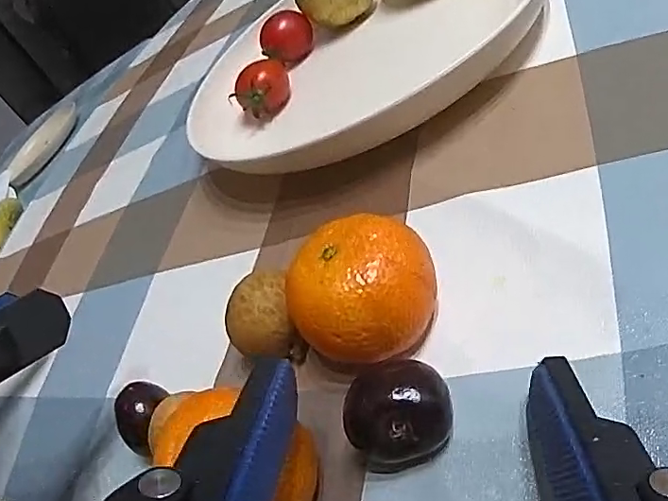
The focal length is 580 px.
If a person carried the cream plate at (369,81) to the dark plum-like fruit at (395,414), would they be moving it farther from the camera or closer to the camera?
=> Closer
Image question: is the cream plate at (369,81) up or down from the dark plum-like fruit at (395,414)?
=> Up
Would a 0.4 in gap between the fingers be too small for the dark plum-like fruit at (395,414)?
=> Yes
